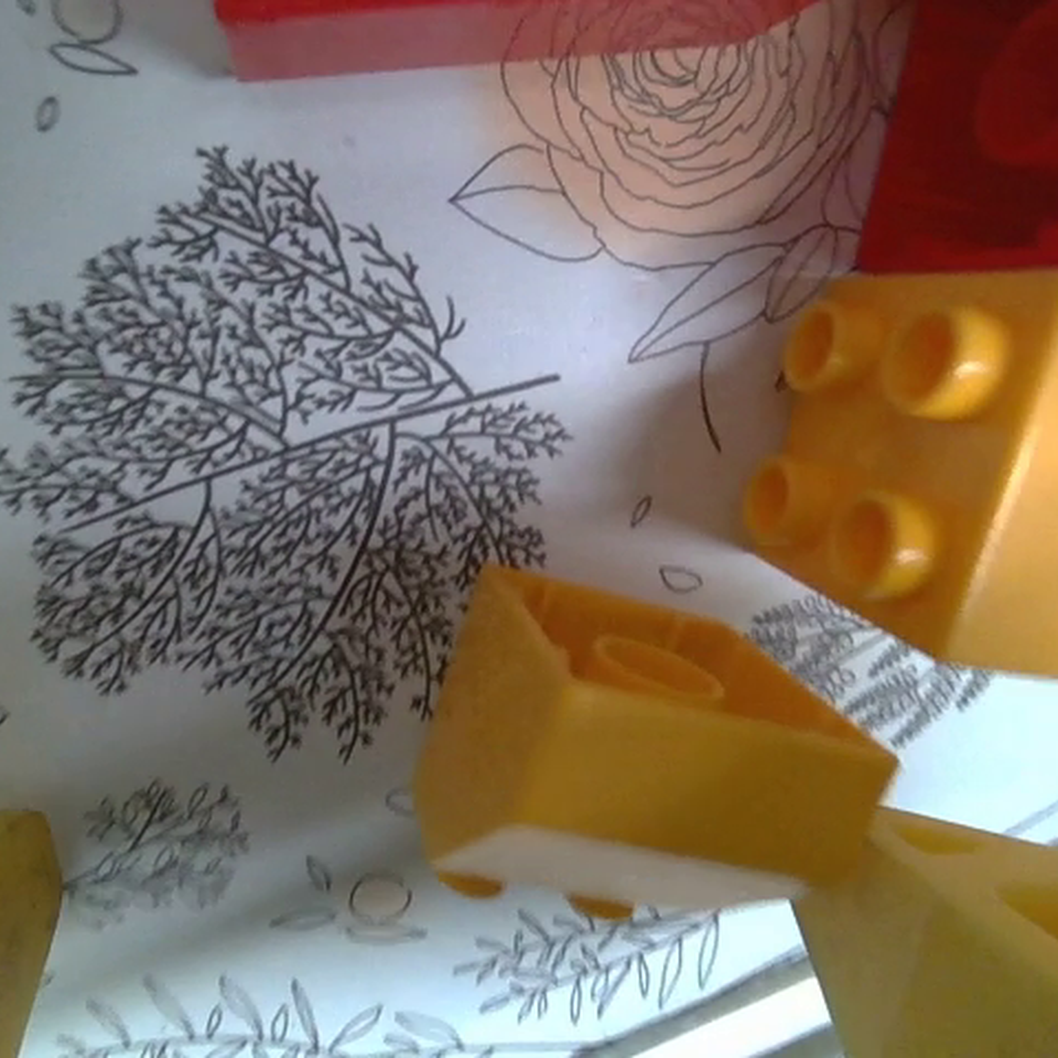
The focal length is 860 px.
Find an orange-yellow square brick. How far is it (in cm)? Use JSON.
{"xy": [620, 754], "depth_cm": 6.7}
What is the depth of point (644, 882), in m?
0.08
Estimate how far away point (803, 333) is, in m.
0.09
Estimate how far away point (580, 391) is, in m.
0.09
